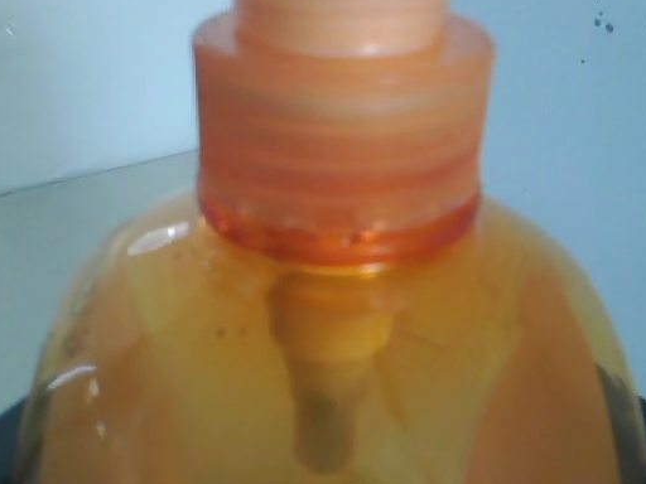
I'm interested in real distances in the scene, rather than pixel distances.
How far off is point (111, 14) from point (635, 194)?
62.7cm

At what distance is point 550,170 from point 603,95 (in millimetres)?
77

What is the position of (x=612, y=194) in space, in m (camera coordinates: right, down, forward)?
(0.202, -0.033, 0.434)

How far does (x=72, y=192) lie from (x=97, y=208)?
0.06 meters

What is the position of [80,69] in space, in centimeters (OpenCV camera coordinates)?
(-30.3, -21.5, 76.9)

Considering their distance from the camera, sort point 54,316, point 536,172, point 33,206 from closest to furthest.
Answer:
1. point 536,172
2. point 54,316
3. point 33,206

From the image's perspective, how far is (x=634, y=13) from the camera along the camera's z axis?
0.38 metres

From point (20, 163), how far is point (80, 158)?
0.235ft

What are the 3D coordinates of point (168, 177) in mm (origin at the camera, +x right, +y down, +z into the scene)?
(-219, -92, 878)

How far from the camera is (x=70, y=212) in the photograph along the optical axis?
2.588 ft

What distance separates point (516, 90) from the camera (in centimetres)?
48.1

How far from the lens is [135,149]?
2.851 ft

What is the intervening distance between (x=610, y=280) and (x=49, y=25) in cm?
65.6

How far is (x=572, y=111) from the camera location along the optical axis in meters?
0.44

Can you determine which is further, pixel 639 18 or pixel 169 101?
pixel 169 101

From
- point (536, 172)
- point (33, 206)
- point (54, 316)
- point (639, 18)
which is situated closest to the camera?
point (639, 18)

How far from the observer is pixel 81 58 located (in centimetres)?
76.2

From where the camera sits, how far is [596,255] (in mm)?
463

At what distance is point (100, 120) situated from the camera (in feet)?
2.68

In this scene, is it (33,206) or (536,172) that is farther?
(33,206)

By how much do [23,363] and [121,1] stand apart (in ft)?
1.44

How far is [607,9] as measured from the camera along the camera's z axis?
393 mm

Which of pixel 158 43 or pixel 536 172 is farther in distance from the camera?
pixel 158 43
